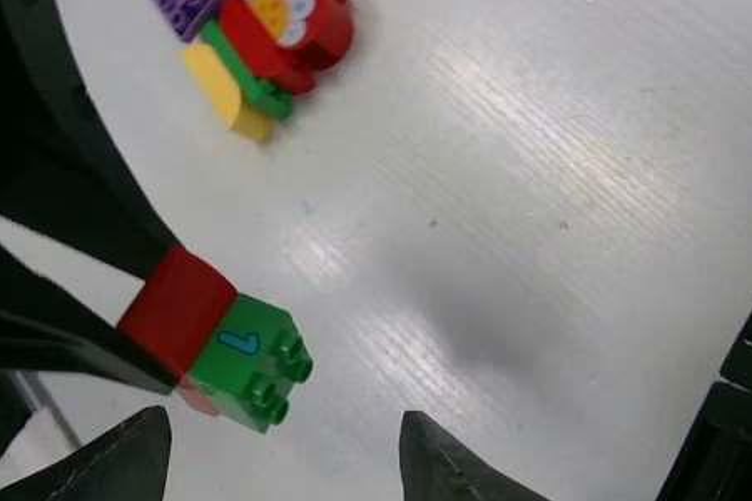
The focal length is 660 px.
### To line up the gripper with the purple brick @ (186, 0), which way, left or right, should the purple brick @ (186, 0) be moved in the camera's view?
right

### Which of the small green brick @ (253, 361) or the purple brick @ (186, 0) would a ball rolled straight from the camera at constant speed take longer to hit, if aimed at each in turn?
the purple brick

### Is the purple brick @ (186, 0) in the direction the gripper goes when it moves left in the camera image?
yes

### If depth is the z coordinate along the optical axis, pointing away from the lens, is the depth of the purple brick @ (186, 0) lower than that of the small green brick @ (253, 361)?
no

